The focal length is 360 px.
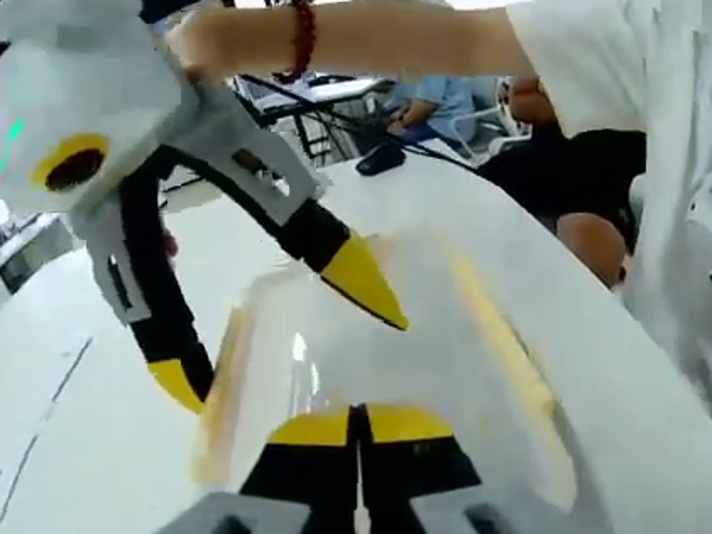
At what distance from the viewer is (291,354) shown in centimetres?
28.7

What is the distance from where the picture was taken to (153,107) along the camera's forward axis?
95 millimetres

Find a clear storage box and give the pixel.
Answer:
(454, 325)

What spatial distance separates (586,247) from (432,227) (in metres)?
0.494

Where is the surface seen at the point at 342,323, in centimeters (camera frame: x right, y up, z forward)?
(-1.2, -4.9, 30.5)

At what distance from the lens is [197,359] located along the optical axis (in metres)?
0.165

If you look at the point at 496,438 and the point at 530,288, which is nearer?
the point at 496,438

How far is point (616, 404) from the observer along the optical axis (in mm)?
162

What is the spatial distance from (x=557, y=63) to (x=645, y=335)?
0.238m

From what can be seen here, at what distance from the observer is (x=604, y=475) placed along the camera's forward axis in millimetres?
132

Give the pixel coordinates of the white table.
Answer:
(39, 409)

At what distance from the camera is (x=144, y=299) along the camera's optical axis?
15.0cm

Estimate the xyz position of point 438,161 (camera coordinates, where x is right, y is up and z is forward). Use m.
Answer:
(0.143, 0.180, 0.584)

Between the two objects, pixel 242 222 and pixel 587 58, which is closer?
pixel 587 58

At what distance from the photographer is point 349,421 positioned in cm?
9.7

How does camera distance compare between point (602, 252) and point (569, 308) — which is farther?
point (602, 252)

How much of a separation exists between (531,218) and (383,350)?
228 millimetres

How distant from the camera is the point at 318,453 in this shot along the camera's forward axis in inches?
3.15

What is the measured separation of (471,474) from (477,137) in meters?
1.785
